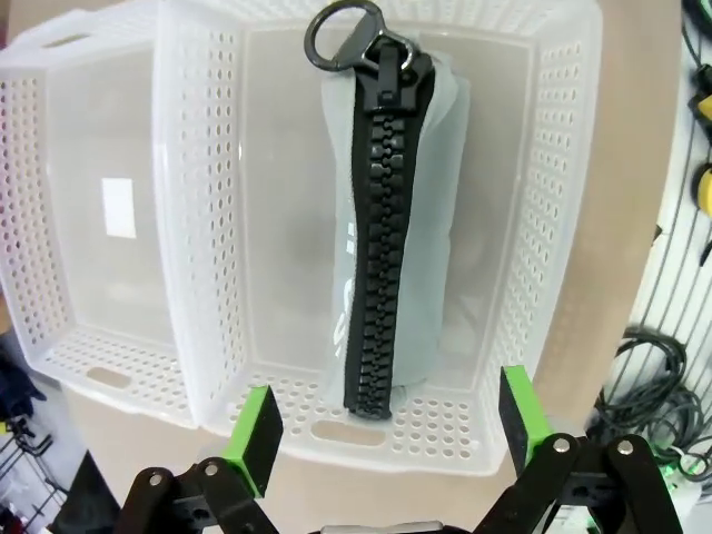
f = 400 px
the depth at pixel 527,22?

17 centimeters

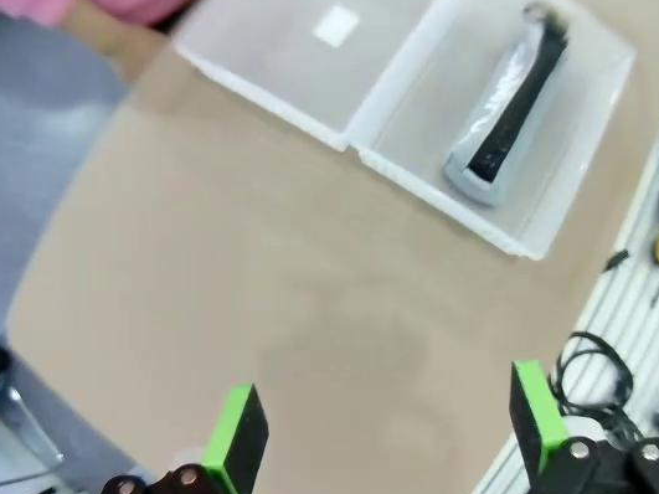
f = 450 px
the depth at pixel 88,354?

48 centimeters

